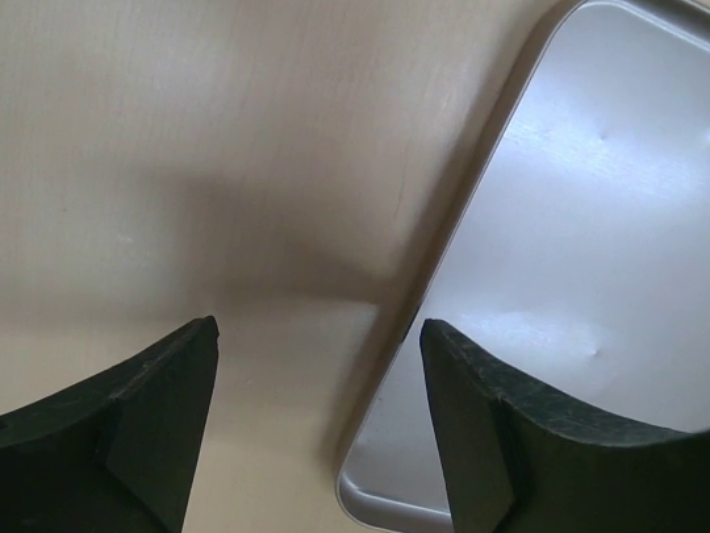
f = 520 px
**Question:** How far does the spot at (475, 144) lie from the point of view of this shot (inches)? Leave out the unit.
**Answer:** 5.7

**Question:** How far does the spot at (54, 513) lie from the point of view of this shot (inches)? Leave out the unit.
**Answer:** 2.6

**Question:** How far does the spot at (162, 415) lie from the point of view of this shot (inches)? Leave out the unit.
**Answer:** 4.1

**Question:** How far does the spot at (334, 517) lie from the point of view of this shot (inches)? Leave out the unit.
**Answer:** 7.5

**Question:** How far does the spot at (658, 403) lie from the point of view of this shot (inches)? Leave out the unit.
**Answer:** 7.4

